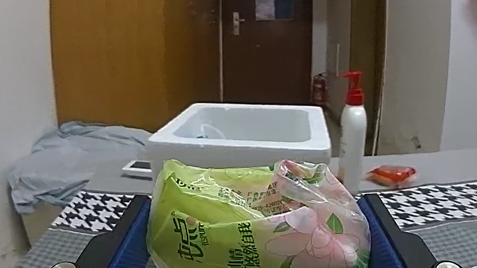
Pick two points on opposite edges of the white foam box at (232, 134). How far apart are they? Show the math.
Actual size ≈ 19.0 cm
Edge pixels: (148, 141), (326, 128)
Size in pixels = sqrt((326 - 148)^2 + (141 - 128)^2) = 178 px
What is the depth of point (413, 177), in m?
0.60
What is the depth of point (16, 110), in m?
1.24
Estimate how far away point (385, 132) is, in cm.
226.1
